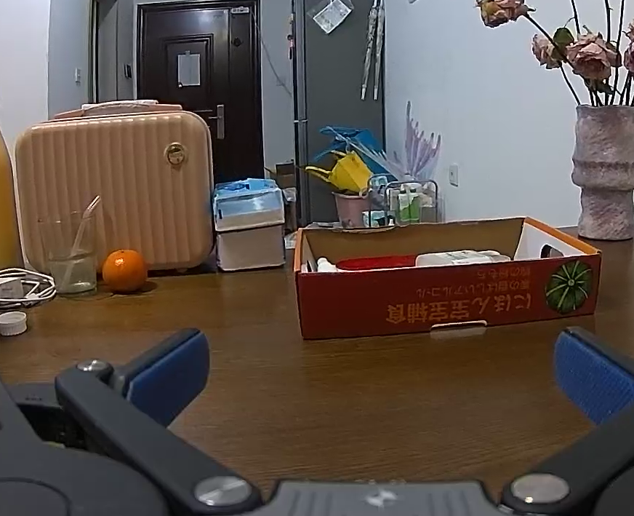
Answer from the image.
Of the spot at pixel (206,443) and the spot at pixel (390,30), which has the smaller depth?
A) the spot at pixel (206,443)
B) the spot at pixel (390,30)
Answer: A)
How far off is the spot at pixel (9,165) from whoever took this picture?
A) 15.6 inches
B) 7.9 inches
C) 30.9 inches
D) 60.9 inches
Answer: C)
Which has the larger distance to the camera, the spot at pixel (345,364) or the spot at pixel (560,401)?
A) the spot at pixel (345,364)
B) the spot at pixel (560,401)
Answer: A)
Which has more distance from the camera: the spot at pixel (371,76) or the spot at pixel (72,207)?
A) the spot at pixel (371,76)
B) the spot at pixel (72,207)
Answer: A)
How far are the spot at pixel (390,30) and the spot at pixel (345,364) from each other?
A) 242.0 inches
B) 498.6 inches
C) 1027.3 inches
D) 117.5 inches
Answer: D)
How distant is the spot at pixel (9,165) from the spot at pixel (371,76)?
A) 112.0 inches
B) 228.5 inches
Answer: A)
